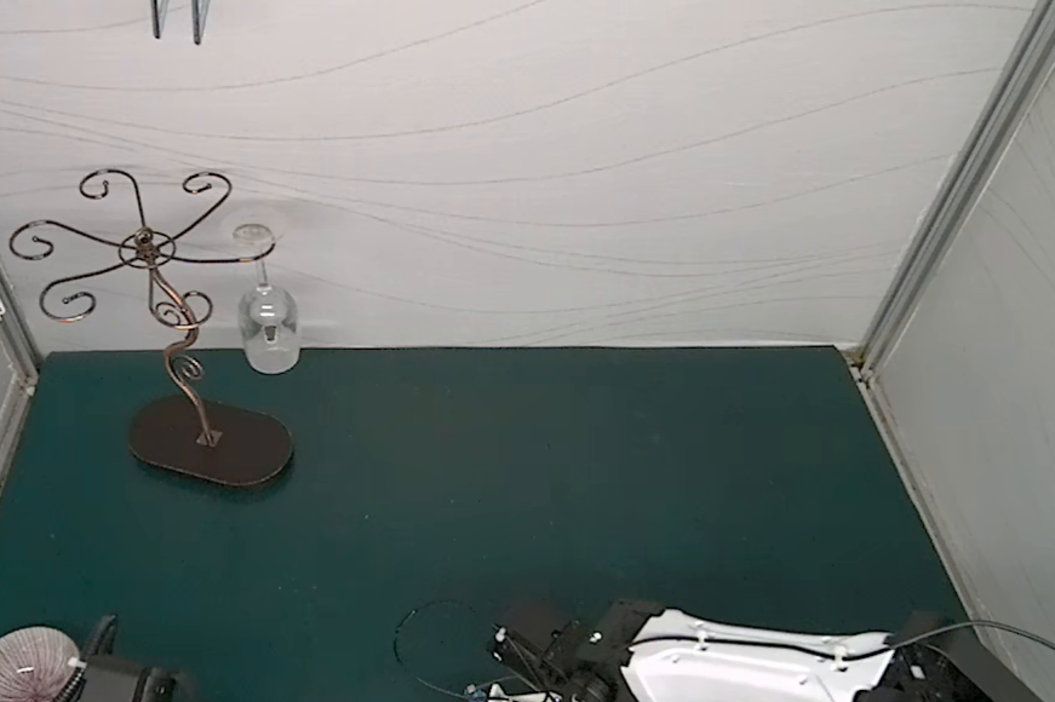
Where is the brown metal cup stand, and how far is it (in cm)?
(190, 437), 111.6 cm
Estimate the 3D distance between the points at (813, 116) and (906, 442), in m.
0.487
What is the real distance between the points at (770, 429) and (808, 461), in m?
0.062
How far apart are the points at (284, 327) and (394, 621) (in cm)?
39.1
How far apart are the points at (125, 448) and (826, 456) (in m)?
0.896
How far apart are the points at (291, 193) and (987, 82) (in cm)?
80.1
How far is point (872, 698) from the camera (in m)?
0.481
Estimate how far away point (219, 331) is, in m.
0.976
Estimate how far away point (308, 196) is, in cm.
110.7
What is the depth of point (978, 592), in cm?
106.8
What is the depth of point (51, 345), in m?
1.250
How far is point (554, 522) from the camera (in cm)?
106.9
